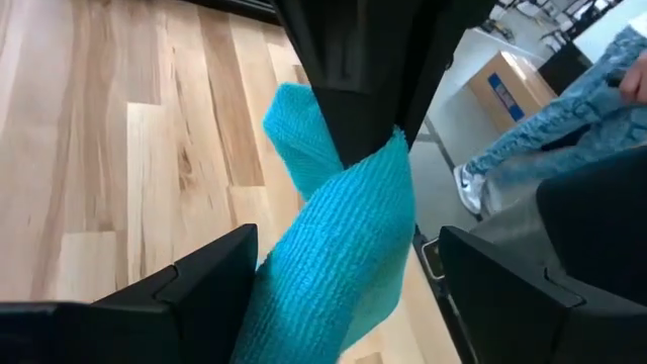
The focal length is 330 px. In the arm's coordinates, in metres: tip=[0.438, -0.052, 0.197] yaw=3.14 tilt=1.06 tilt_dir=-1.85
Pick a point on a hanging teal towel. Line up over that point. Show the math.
Hanging teal towel: pixel (344, 254)
Where the gripper would land: (356, 242)
Gap right in the image: about -0.014 m
Gap up in the image: about -0.015 m
Image right, in the arm's axes = (cos(yaw), sin(yaw)) = (cos(3.14), sin(3.14)) = (-1.000, 0.002)
Image up, in the arm's axes = (-sin(yaw), cos(yaw)) = (-0.002, -1.000)
Move = gap right * image right + gap up * image up = -0.014 * (-1.000, 0.002) + (-0.015) * (-0.002, -1.000) = (0.014, 0.015) m
Goal = tip + move = (0.438, -0.052) + (0.014, 0.015) = (0.452, -0.037) m
Distance to move = sqrt(0.014^2 + 0.015^2) = 0.021 m
Lined up to begin with (within 0.02 m)? 0.021 >= 0.02, so no
